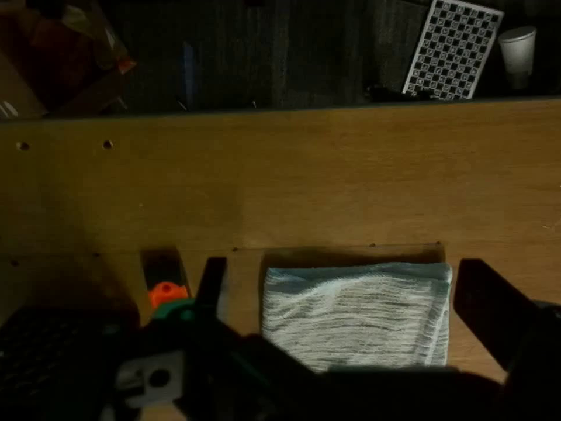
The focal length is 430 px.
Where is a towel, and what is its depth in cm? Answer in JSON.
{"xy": [357, 314], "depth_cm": 46.8}
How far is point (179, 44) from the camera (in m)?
1.29
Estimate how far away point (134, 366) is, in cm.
10.6
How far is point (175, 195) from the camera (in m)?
0.43
